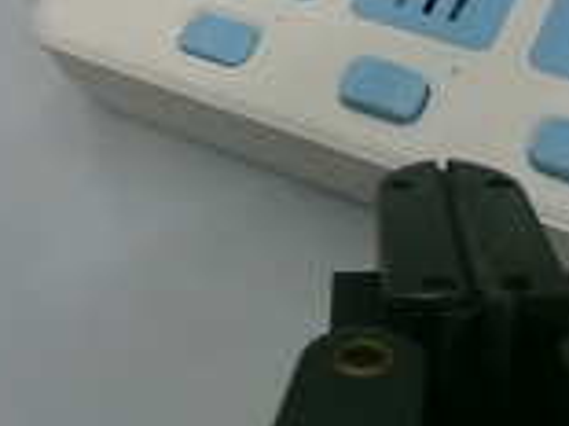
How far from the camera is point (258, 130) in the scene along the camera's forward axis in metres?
0.177

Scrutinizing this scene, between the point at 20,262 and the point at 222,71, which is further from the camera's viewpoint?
the point at 20,262

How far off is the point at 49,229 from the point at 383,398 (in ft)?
0.513

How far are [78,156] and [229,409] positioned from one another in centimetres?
8.0

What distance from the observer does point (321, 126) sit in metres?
0.167

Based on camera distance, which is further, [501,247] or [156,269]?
[156,269]

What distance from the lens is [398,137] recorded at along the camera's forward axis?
0.528 ft

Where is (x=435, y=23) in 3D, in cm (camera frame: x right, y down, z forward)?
(3.3, -4.1, 16.9)

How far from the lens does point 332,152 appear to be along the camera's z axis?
168mm

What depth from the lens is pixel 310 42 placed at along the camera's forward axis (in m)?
0.175

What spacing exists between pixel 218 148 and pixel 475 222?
0.385 ft

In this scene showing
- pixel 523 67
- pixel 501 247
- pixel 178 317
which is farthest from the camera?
pixel 178 317

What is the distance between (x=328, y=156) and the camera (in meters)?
0.170

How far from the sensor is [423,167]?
0.426 feet

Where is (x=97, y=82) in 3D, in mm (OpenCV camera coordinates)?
(-45, -32, 202)

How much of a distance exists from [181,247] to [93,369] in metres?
0.034

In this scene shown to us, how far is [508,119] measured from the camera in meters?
0.156

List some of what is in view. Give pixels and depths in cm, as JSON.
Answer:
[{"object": "strip", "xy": [427, 45], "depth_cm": 16.7}]
